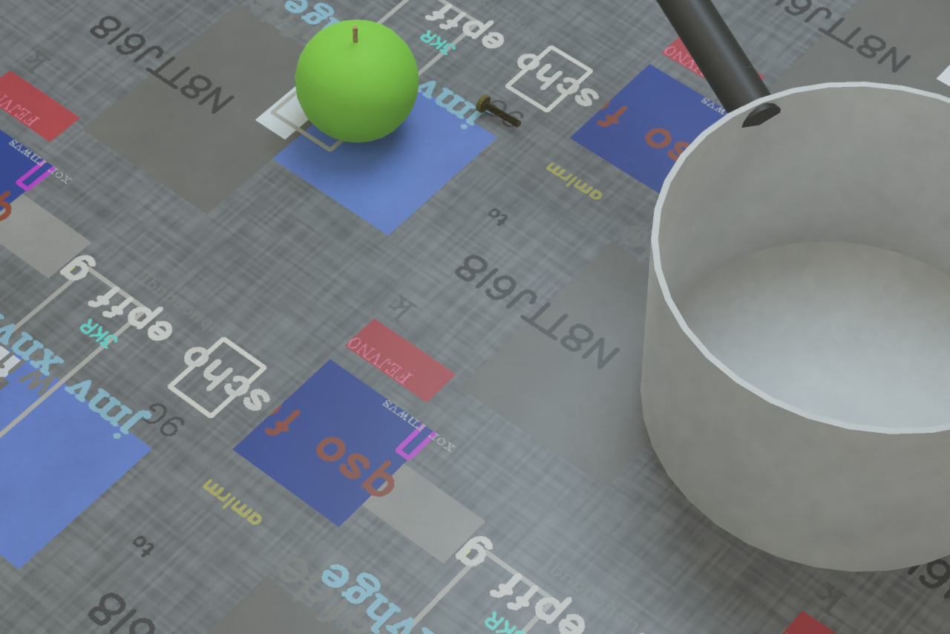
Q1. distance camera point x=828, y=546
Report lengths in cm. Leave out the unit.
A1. 110

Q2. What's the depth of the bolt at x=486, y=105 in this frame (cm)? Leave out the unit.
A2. 127

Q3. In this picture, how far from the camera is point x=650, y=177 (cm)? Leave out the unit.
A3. 125

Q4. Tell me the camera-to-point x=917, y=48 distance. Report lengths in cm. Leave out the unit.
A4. 131

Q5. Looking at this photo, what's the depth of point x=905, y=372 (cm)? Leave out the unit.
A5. 118

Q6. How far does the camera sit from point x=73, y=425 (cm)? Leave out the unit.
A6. 116

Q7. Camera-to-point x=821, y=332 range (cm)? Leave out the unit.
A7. 119

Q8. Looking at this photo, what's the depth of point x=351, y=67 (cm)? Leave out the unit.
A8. 122

